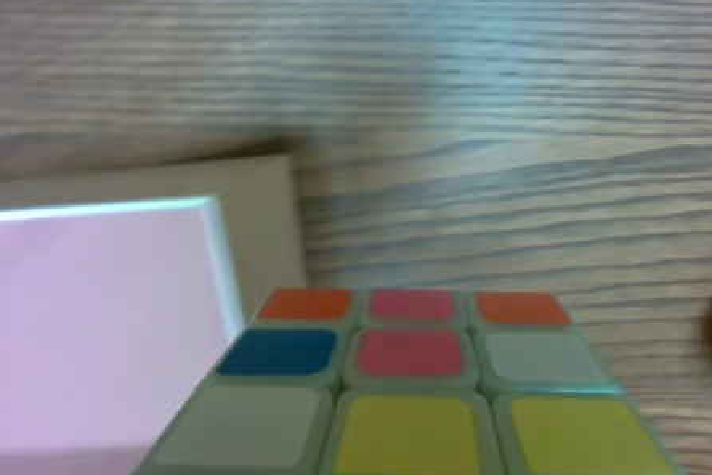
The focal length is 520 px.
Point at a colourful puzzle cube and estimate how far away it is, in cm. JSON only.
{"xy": [400, 358], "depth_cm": 7.8}
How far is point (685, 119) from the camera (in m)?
0.207
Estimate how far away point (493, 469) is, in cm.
5.7
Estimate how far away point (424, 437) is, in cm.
6.1
